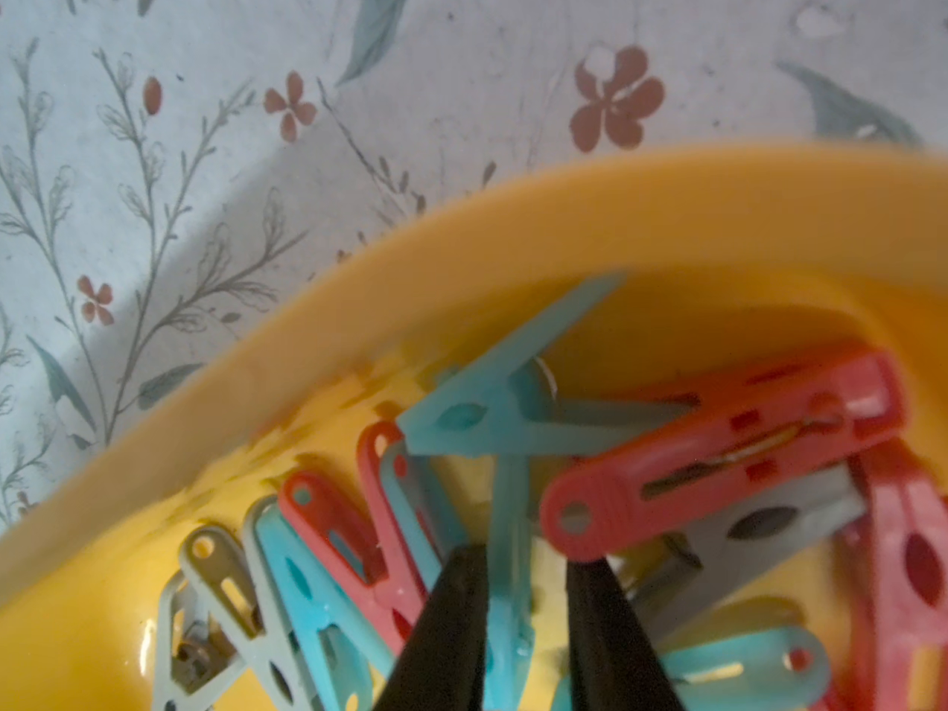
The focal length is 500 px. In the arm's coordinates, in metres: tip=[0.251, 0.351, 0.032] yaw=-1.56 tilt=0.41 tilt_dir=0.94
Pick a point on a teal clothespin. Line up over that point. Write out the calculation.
Teal clothespin: at (506, 429)
Going straight down, the gripper lands at: (537, 560)
Error right in the picture ≈ -0.005 m
Error up in the picture ≈ 0.027 m
Picture right, in the arm's axes = (cos(yaw), sin(yaw)) = (cos(-1.56), sin(-1.56)) = (0.011, -1.000)
Picture up, in the arm's axes = (-sin(yaw), cos(yaw)) = (1.000, 0.011)
Move = error right × picture right + error up × picture up = -0.005 × (0.011, -1.000) + 0.027 × (1.000, 0.011) = (0.027, 0.005) m
Target = tip + move = (0.251, 0.351) + (0.027, 0.005) = (0.278, 0.356) m
Distance to move = √(0.027² + 0.005²) = 0.027 m
Already lined up (within 0.02 m)? 0.027 ≥ 0.02, so no
